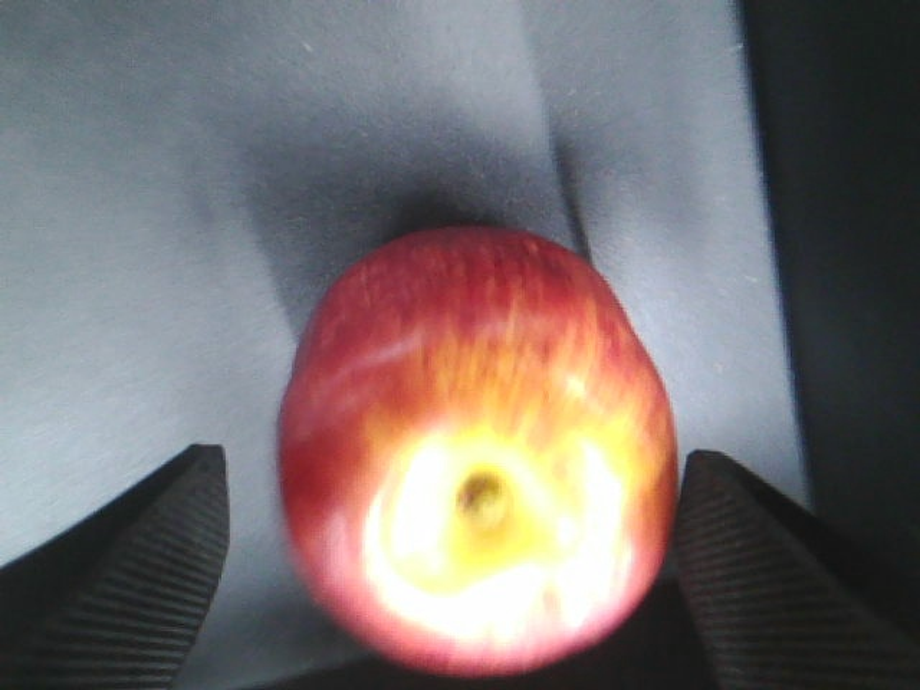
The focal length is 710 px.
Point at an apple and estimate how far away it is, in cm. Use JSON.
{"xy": [477, 449], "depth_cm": 10.7}
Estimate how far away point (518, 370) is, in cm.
10.9
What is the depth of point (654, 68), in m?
0.153
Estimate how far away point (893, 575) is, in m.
0.081
